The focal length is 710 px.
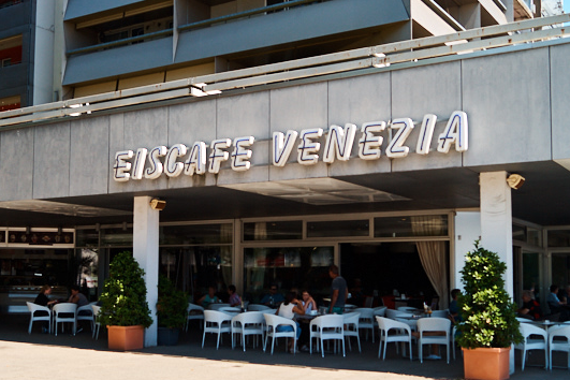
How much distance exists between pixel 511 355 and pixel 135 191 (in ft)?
23.6

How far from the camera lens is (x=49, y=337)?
51.6 feet

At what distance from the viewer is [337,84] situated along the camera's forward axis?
11230mm

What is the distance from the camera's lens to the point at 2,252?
2225 centimetres

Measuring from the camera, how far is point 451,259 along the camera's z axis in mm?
16165

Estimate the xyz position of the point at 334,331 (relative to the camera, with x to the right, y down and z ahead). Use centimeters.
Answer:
(90, 259, 1306)

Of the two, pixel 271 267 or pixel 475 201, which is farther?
pixel 271 267

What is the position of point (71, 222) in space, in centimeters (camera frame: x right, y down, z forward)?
(-645, 98, 2101)

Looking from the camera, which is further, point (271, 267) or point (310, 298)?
point (271, 267)

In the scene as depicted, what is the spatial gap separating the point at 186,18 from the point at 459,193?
13.1 m

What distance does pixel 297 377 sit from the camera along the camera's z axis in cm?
1014

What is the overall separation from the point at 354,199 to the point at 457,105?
4.70 metres

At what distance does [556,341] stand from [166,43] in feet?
51.3

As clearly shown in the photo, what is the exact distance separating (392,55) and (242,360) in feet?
18.4

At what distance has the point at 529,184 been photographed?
1185 centimetres

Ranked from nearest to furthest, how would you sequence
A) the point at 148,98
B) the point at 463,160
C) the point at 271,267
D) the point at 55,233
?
the point at 463,160
the point at 148,98
the point at 271,267
the point at 55,233

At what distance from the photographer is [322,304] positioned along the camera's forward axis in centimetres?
1765

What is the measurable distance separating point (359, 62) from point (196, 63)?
1293cm

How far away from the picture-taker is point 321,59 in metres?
11.5

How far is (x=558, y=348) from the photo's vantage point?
437 inches

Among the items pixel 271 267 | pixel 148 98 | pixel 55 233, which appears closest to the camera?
pixel 148 98

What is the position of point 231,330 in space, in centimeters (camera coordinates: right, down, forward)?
(-104, 271, 1362)
